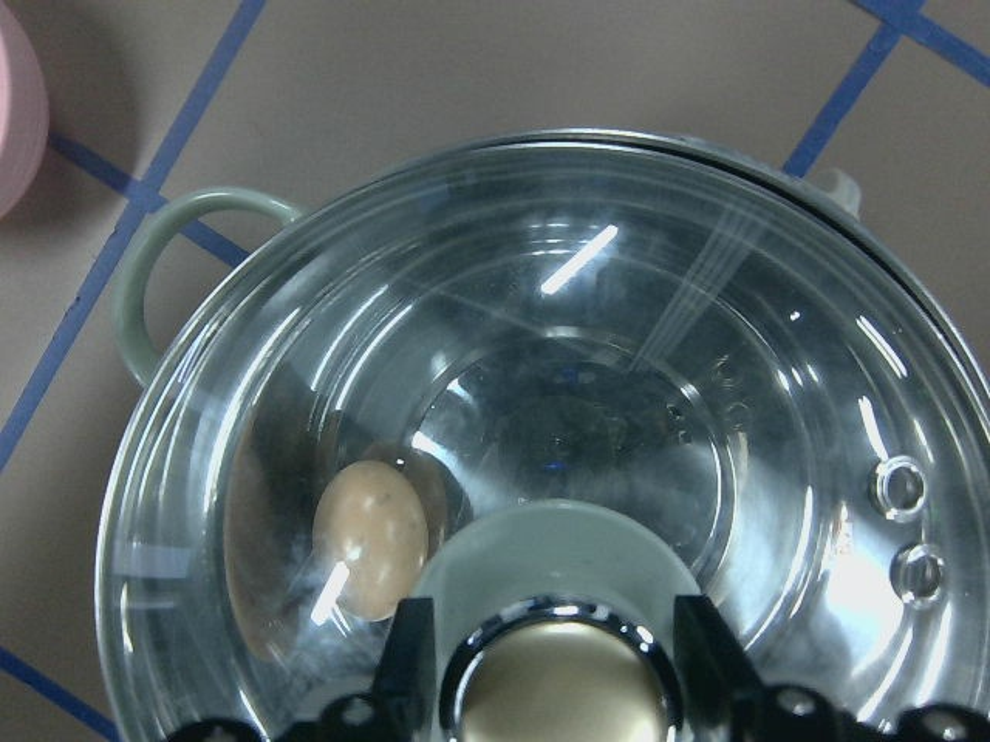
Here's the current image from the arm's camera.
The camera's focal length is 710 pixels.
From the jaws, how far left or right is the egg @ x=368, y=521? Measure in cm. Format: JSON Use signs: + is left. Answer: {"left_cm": 5.8}
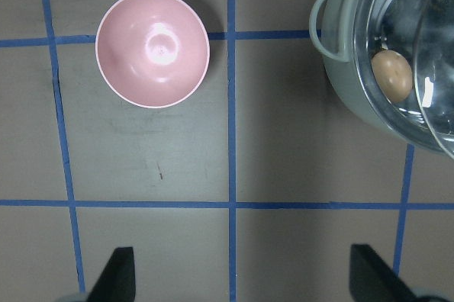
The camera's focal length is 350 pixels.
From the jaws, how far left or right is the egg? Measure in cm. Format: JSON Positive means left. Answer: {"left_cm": -18.1}
